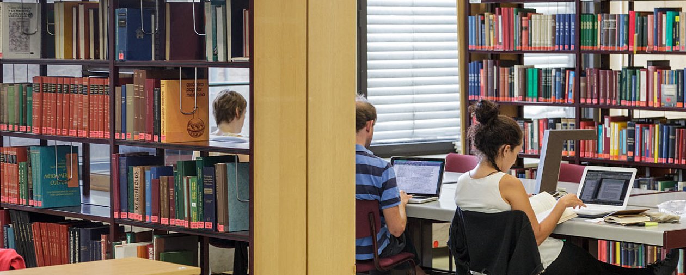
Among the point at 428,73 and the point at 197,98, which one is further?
the point at 428,73

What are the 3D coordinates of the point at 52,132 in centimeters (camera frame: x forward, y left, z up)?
(452, 143, 2)

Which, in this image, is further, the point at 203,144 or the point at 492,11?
the point at 492,11

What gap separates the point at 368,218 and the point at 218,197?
28.3 inches

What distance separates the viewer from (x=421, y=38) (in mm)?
7289

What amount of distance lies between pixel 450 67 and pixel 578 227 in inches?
149

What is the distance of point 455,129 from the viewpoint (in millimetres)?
7633

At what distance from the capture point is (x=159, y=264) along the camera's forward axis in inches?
118

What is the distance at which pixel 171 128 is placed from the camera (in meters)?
3.97

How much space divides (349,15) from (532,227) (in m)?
1.16

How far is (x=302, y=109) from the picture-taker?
12.0ft

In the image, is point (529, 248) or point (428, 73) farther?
point (428, 73)

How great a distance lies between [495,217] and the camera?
12.5ft

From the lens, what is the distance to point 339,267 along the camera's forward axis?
3.79 metres

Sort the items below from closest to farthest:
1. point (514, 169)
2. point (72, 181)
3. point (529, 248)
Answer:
1. point (529, 248)
2. point (72, 181)
3. point (514, 169)

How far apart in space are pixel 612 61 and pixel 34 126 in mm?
4962

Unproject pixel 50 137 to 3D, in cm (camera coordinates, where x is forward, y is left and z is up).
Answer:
(448, 143, 0)

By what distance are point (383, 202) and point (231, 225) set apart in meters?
0.75

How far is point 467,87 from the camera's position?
6.81m

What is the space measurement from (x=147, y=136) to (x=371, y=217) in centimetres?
106

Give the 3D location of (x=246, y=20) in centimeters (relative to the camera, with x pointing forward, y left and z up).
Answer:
(373, 39, 47)

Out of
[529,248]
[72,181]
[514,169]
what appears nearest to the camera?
[529,248]

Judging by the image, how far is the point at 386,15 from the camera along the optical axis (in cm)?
711
